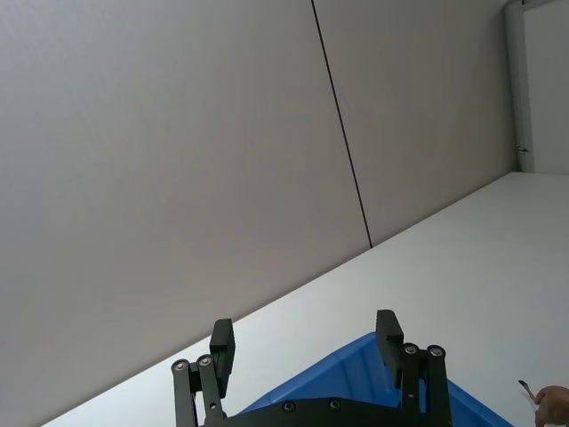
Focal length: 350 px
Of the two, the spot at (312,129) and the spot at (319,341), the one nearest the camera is the spot at (319,341).
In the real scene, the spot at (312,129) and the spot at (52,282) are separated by 0.427 metres, point to point.
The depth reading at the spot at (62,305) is 0.450 metres.
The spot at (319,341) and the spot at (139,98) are 0.397 metres apart.
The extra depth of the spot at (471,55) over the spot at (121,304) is 0.212 metres.
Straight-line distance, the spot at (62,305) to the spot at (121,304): 0.070 metres.
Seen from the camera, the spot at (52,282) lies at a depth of 0.443 metres.
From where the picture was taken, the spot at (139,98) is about 0.456 metres away.
